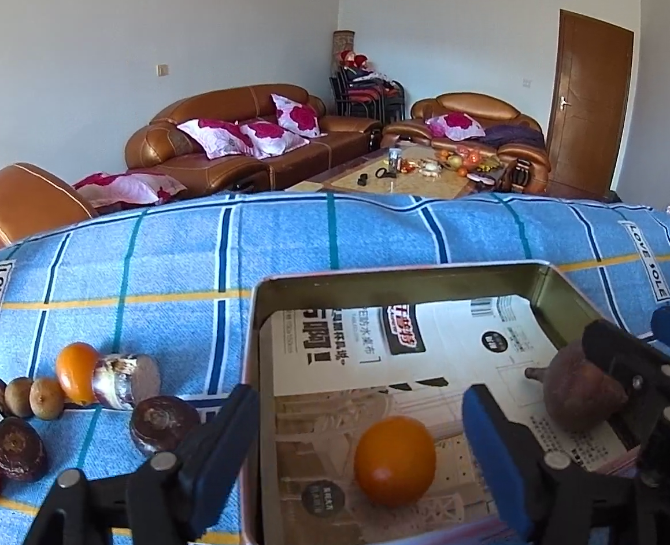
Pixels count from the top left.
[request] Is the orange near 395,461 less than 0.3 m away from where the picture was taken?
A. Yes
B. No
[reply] A
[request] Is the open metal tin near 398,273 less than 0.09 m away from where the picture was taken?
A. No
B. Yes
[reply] A
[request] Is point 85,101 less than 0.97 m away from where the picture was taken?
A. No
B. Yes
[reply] A
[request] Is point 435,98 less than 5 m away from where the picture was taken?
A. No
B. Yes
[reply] B
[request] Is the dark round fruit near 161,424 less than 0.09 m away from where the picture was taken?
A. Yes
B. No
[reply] B
